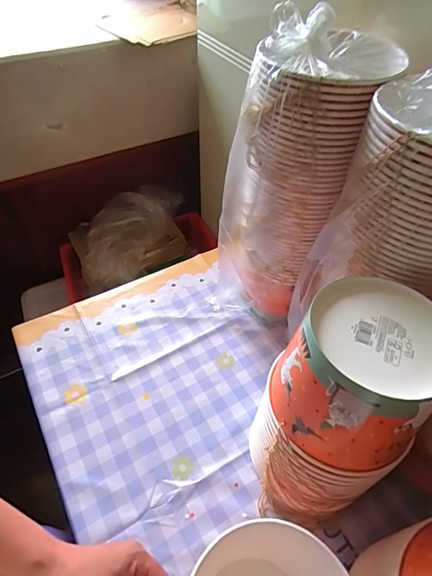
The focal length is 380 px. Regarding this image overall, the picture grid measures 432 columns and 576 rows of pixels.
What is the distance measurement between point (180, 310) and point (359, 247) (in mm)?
414

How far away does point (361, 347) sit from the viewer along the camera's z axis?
338 mm

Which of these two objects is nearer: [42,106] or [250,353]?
[250,353]

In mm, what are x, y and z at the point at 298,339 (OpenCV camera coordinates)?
(81, 51, 372)

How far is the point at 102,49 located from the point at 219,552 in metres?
1.025

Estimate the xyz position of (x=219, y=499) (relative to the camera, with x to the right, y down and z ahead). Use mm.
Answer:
(4, 291, 522)

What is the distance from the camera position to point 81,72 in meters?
0.924

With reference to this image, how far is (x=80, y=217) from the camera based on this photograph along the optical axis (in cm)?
126.7

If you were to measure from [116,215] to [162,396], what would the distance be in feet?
2.001

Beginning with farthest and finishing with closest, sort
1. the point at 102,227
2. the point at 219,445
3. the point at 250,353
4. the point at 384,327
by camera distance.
the point at 102,227, the point at 250,353, the point at 219,445, the point at 384,327

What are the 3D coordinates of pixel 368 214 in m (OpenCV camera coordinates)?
(0.159, -0.077, 0.393)

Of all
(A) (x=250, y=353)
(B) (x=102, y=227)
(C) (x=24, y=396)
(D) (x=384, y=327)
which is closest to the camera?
(D) (x=384, y=327)

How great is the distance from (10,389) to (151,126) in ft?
3.660

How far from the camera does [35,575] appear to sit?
1.051ft

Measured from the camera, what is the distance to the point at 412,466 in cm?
53.9

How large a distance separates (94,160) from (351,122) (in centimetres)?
82.9

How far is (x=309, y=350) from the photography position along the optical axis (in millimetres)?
340

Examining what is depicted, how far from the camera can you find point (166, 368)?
0.649 meters

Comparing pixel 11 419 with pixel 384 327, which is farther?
pixel 11 419

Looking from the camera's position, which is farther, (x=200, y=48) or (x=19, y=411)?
(x=19, y=411)

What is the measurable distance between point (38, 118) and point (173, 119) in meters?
0.494

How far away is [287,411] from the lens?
391mm

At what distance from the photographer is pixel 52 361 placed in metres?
0.643
